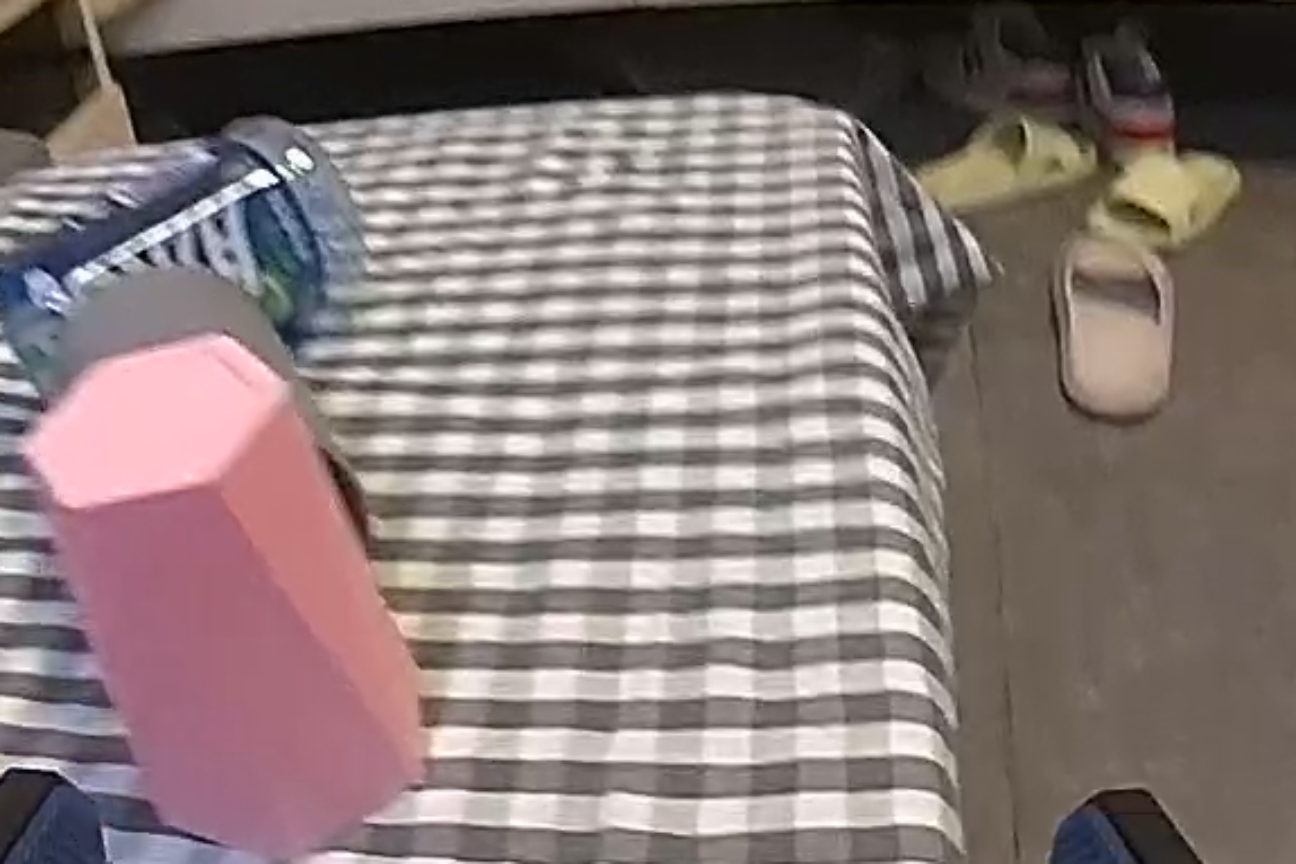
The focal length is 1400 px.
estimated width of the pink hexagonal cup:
57 mm.
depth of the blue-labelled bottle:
422 mm.
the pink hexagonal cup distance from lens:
263 mm.
